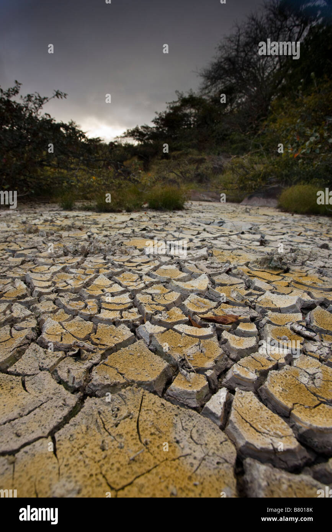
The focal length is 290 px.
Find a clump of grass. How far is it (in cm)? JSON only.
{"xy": [120, 200], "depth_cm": 355.9}
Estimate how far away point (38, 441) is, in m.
0.834
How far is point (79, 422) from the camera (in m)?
0.867
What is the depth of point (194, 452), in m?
0.819
